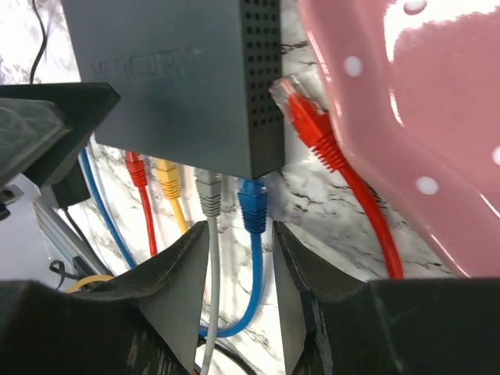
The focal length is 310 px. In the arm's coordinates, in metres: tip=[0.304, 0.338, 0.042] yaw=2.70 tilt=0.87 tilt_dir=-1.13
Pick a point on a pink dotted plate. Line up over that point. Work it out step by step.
Pink dotted plate: at (410, 68)
Spot straight below the gripper: (251, 223)
Gap right in the image ~ 0.063 m
Gap up in the image ~ 0.072 m
Image right, in the arm's axes = (cos(yaw), sin(yaw)) = (cos(2.70), sin(2.70)) = (-0.904, 0.427)
Image up, in the arm's axes = (-sin(yaw), cos(yaw)) = (-0.427, -0.904)
Move = gap right * image right + gap up * image up = 0.063 * (-0.904, 0.427) + 0.072 * (-0.427, -0.904) = (-0.088, -0.038) m
Target = tip + move = (0.304, 0.338) + (-0.088, -0.038) = (0.216, 0.300) m
Distance to move = sqrt((-0.088)**2 + (-0.038)**2) = 0.096 m
Already lined up (within 0.02 m)? 0.096 >= 0.02, so no
